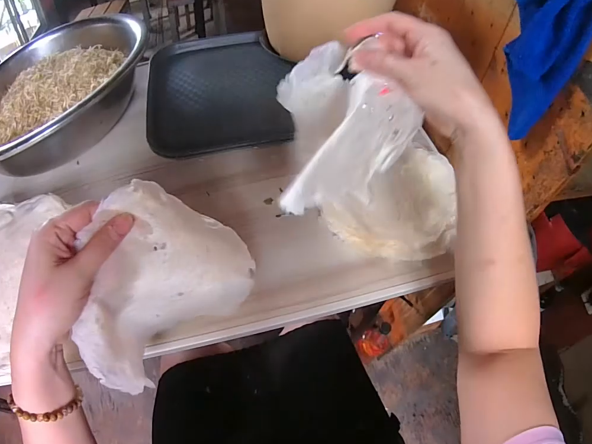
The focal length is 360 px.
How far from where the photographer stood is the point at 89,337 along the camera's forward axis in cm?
22.7

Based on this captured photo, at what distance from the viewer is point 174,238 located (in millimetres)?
273

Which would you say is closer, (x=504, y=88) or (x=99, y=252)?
(x=99, y=252)

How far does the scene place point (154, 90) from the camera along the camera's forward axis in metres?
0.594

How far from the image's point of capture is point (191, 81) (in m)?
0.610

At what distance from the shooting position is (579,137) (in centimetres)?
28.7

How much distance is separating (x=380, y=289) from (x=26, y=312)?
0.361 meters

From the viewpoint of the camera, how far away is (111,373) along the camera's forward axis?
237 mm

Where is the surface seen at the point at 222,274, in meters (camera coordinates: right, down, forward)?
(-0.068, 0.048, 0.332)

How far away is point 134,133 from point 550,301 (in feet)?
4.199

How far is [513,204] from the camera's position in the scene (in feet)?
0.841

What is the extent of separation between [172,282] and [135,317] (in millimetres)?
45

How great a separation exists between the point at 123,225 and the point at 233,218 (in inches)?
8.90

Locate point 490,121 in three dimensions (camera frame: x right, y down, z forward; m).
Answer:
(0.146, -0.082, 0.243)

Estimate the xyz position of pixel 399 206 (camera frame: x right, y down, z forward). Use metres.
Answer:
(0.137, -0.022, 0.472)

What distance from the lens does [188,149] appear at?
506 mm

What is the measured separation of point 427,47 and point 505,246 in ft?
0.570

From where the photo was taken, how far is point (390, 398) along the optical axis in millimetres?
1008

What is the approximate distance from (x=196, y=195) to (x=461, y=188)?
13.25 inches
